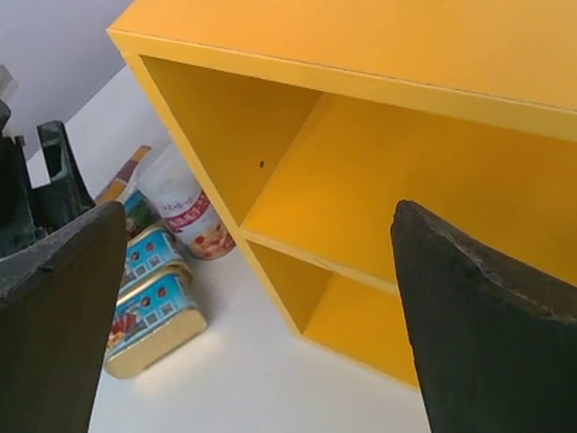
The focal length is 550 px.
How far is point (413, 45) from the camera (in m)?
0.182
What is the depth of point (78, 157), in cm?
73.3
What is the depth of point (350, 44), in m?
0.191
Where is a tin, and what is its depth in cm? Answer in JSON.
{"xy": [157, 317], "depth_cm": 48.5}
